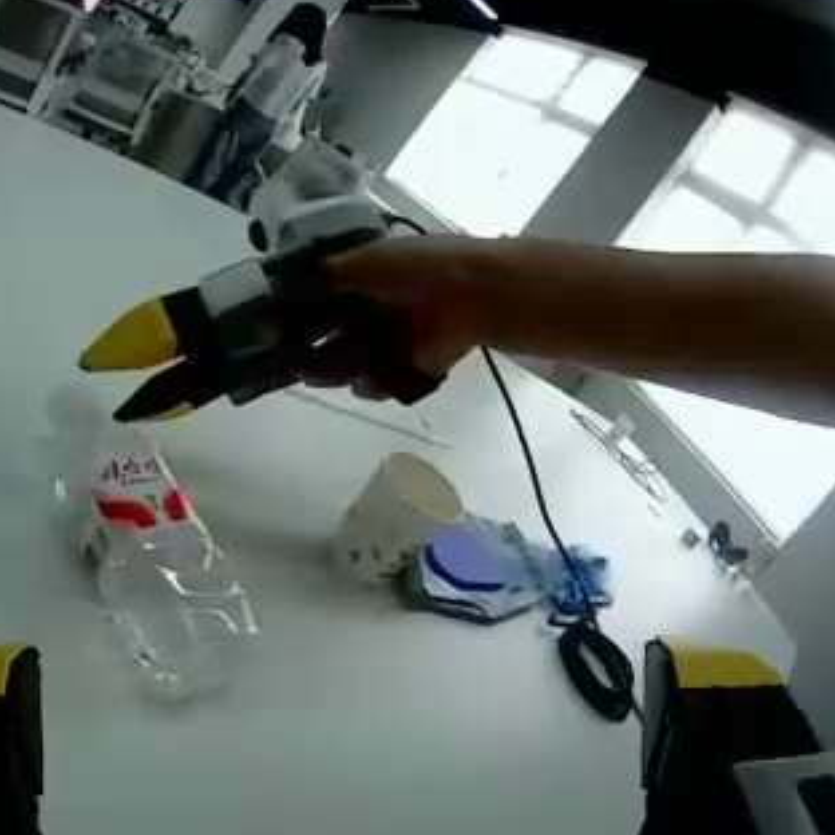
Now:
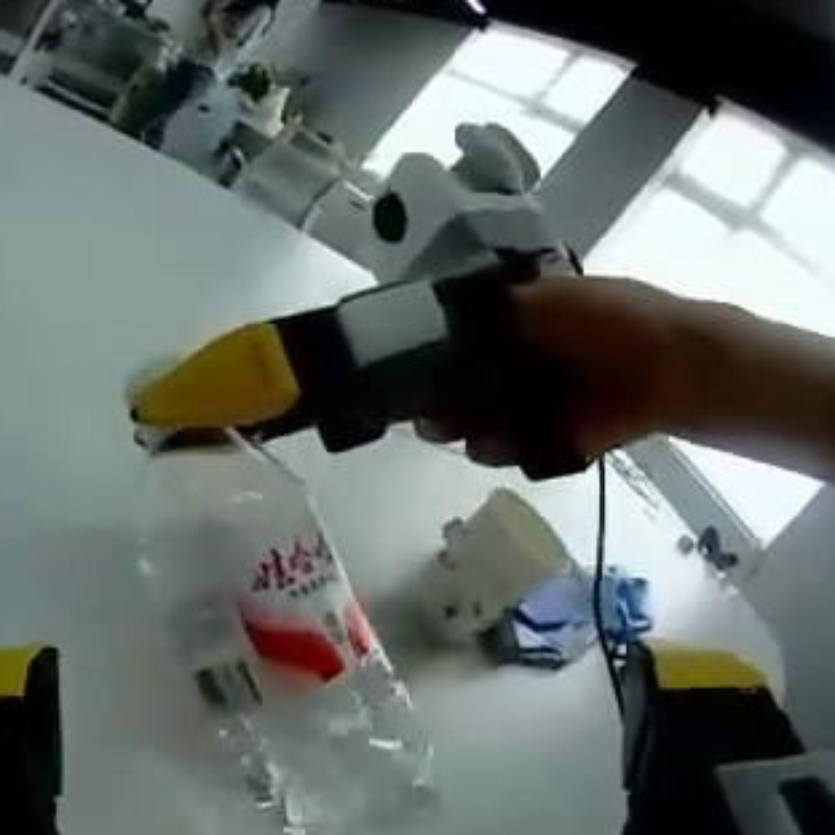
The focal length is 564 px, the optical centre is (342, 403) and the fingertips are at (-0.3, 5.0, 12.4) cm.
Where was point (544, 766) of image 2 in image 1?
[476, 724]
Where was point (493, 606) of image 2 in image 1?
[390, 551]
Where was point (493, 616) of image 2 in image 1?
[394, 561]
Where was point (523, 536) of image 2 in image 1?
[413, 490]
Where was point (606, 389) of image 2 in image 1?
[422, 325]
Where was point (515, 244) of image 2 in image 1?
[324, 232]
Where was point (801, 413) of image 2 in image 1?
[632, 332]
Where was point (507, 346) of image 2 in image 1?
[334, 302]
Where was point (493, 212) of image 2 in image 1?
[311, 213]
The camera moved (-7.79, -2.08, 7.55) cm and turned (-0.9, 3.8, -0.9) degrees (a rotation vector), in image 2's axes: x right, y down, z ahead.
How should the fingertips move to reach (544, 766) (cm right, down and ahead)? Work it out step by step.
Match in image 1: (476, 724)
Lens distortion: too large to triangulate
Depth: about 26.0 cm
Right of the camera: about 11.7 cm
Down from the camera: about 20.9 cm
From the fingertips = (right, down, depth) - fingertips = (11.7, 20.9, 26.0) - (-0.3, 5.0, 12.4) = (12.0, 15.9, 13.6) cm
Between the fingers? no
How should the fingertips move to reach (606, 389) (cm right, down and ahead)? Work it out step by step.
Match in image 1: (422, 325)
Lens distortion: too large to triangulate
Depth: about 20.3 cm
Right of the camera: about 10.3 cm
Down from the camera: about -0.5 cm
From the fingertips = (right, down, depth) - fingertips = (10.3, -0.5, 20.3) - (-0.3, 5.0, 12.4) = (10.6, -5.5, 7.9) cm
Between the fingers? no
